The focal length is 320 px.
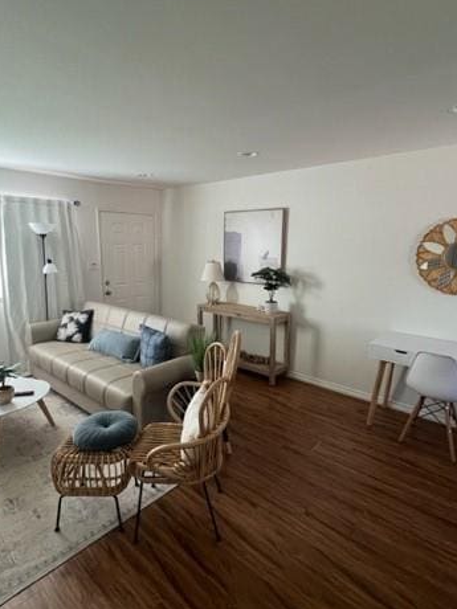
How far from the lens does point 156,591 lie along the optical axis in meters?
1.50

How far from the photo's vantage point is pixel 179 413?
2486 millimetres

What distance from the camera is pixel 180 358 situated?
2.72 metres

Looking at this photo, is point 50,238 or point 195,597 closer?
point 195,597

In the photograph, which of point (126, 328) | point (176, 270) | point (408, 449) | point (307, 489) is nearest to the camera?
point (307, 489)

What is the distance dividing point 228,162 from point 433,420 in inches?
125

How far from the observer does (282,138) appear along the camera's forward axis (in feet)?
8.01

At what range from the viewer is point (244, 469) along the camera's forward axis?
2295 mm

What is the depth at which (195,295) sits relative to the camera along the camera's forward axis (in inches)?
191

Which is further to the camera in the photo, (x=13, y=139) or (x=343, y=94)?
(x=13, y=139)

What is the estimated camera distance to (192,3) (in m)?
1.05

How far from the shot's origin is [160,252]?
17.2 feet

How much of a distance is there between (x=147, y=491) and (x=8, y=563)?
0.75 meters

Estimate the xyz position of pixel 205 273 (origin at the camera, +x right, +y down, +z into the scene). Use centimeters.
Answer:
(-29, -42, 413)

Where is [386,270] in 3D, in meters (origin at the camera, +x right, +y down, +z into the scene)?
(1.53, -0.34, 3.06)

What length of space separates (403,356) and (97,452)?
236cm

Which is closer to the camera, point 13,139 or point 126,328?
point 13,139

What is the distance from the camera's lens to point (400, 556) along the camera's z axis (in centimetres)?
169

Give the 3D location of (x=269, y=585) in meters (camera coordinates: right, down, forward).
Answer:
(0.19, 1.32, 1.54)

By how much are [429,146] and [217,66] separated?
7.02 feet

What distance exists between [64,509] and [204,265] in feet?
10.9

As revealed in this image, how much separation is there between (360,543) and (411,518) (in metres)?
0.40

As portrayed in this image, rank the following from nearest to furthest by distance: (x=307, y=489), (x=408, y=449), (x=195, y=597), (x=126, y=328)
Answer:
1. (x=195, y=597)
2. (x=307, y=489)
3. (x=408, y=449)
4. (x=126, y=328)
